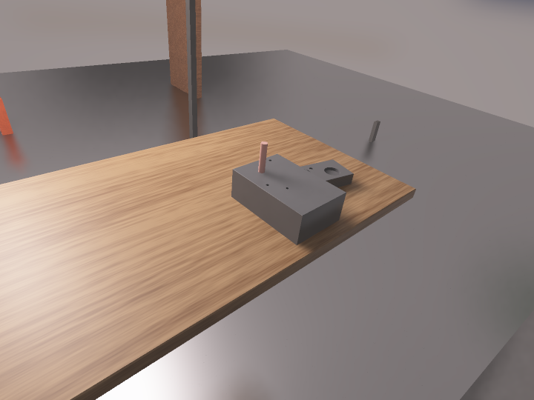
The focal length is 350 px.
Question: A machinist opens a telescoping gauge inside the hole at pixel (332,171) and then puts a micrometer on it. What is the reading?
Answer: 4 centimeters

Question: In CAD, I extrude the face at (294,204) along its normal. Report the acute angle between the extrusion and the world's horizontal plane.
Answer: 90 deg

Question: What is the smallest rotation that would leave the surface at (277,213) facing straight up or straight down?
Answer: 90 deg

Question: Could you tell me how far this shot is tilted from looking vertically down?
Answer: 56 deg

